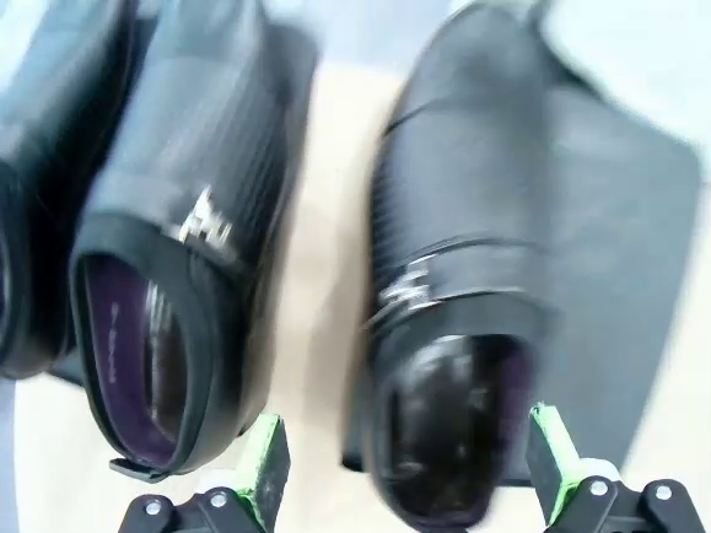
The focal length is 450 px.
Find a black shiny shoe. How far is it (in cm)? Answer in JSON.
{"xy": [462, 197], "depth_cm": 18.7}
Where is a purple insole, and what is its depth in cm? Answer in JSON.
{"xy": [116, 285], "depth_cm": 19.8}
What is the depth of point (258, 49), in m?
0.207
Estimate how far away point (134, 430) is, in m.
0.199
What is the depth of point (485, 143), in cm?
19.5
